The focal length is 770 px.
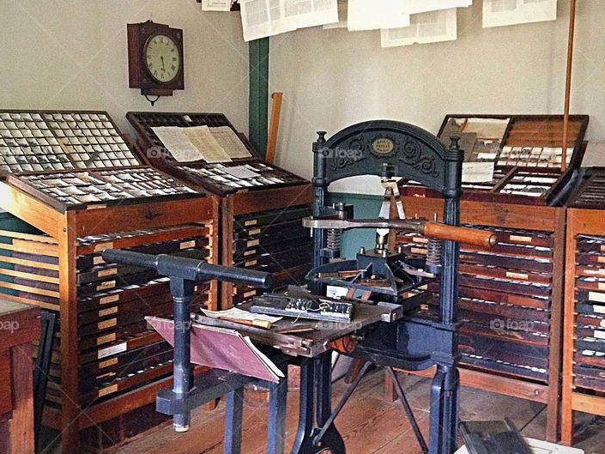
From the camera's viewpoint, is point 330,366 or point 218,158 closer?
point 330,366

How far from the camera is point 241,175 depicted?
14.9ft

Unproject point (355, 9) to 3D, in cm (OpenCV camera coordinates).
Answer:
(29, -120, 417)

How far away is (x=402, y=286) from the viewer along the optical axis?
286 cm

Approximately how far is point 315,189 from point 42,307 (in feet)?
4.68

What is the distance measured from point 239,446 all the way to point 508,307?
187cm

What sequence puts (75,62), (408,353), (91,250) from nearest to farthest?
(408,353)
(91,250)
(75,62)

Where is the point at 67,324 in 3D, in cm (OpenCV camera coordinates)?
(-104, 43, 343)

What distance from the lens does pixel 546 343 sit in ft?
12.4

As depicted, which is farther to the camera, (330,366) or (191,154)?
(191,154)

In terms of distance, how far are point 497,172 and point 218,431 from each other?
2.01 metres

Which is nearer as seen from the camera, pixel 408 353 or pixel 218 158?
pixel 408 353

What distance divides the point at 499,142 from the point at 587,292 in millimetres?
1098

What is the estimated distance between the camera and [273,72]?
5.60 m

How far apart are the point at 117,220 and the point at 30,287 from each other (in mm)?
533

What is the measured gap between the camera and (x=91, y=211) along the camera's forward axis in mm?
3405

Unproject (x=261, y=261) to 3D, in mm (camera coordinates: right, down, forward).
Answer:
(-240, 200, 4504)

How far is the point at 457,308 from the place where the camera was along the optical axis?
2.83 m

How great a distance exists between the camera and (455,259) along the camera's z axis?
2.83 metres

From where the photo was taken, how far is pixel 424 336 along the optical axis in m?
2.86

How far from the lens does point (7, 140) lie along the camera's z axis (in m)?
3.67

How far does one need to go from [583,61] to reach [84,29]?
9.30 ft

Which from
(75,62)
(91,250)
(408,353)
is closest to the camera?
(408,353)
